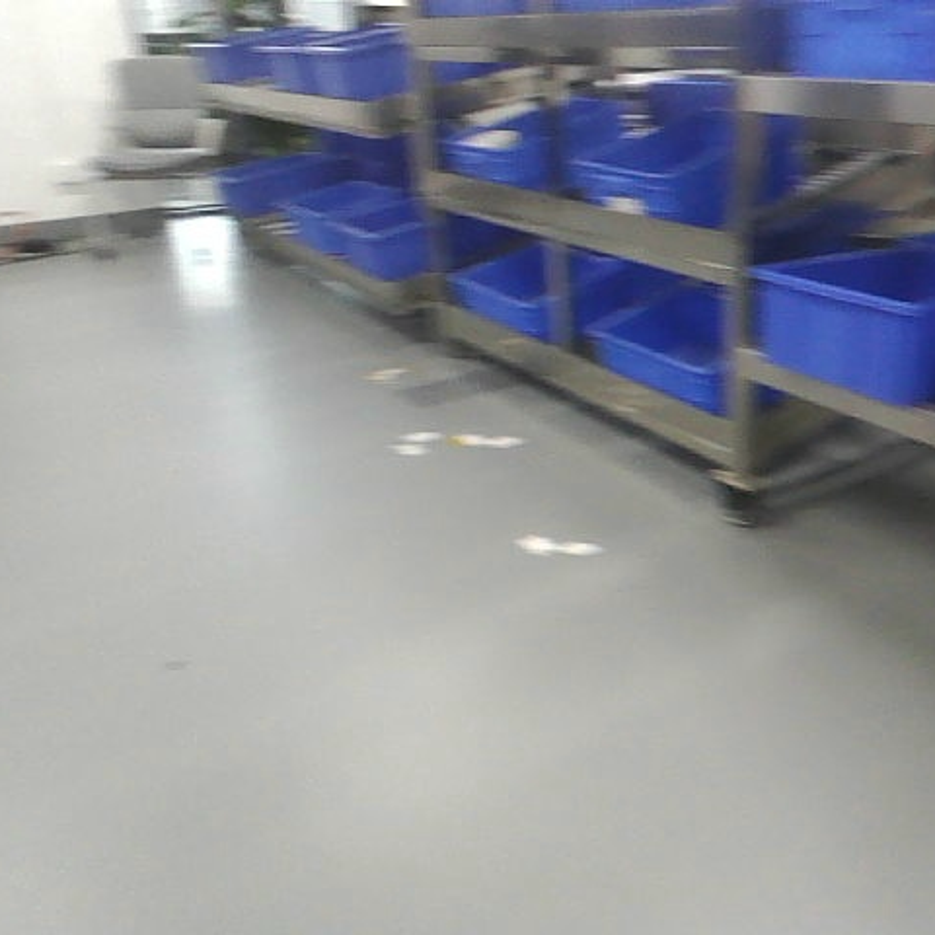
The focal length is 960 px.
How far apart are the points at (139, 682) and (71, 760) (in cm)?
15.8
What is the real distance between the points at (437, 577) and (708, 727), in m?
0.68
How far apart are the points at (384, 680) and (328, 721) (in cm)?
12.0
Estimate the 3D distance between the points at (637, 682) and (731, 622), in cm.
24.4
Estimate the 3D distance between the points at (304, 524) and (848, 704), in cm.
119.2
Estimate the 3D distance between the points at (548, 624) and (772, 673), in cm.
41.6
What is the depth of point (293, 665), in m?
1.62
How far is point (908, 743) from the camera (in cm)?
141.8
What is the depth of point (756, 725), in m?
1.46
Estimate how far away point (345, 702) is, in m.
1.52
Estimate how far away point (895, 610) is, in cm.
173.3
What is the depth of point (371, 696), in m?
1.54
